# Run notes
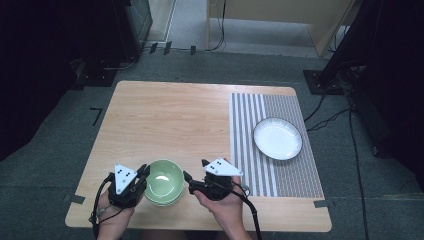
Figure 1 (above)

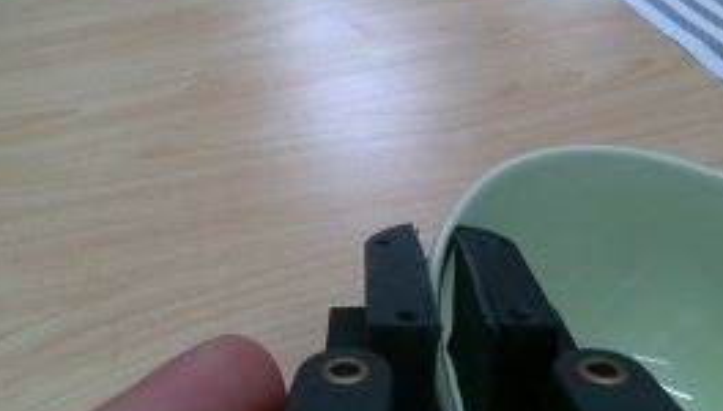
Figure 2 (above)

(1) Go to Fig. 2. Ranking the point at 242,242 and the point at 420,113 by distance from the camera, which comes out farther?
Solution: point at 420,113
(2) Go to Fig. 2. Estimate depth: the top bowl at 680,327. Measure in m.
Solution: 0.158
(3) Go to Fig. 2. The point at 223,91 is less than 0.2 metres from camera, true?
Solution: no
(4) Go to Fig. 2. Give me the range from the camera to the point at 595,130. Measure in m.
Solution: 0.319
